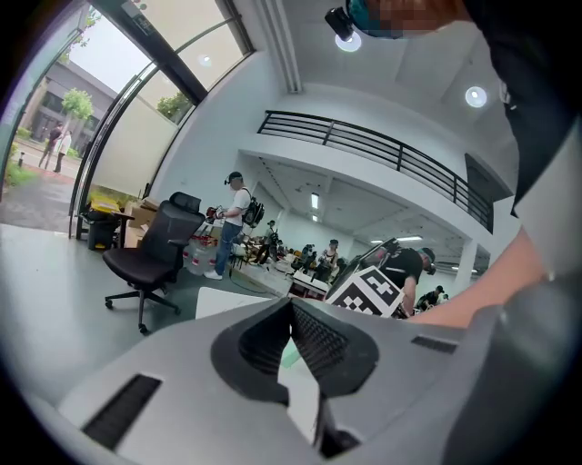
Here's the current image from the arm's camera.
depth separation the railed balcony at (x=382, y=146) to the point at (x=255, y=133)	0.3 m
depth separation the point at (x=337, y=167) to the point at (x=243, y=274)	0.7 m
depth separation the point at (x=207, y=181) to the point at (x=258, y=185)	1.9 m
